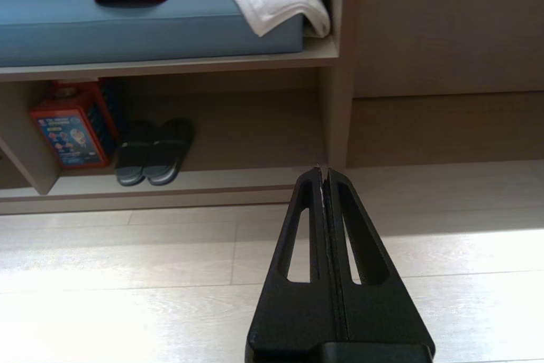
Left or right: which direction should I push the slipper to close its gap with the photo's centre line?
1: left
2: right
2
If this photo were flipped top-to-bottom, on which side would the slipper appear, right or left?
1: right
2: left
2
